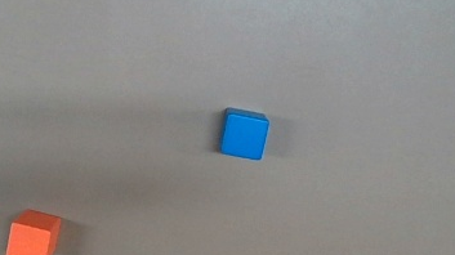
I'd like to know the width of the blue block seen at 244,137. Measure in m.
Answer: 0.048 m.
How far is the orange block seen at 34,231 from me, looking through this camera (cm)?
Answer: 61.3 cm.
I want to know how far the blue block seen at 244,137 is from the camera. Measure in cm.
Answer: 59.0 cm.
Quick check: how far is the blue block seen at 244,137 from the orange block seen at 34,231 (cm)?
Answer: 28.3 cm.
